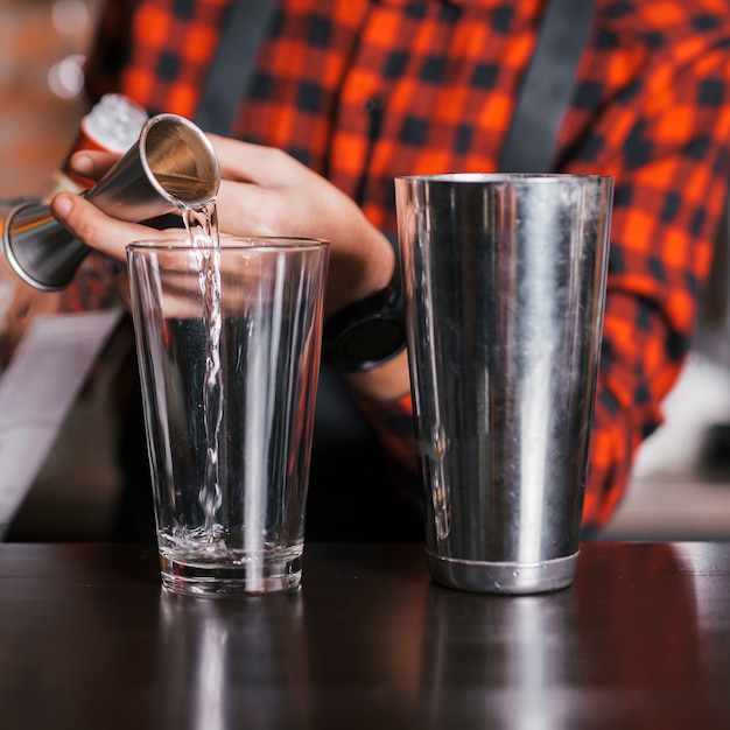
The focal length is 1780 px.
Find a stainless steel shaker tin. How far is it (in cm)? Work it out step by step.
Pixel: (504, 366)
Edges: (504, 177), (504, 590)
Size in pixels = 590 - 177 = 413 px
Real size: about 17.3 cm
Depth = focal length * real size / size in pixels = 1780 * 17.3 / 413 = 74.6 cm
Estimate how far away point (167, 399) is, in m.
0.742
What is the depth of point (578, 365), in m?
0.753
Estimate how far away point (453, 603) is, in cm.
73.5
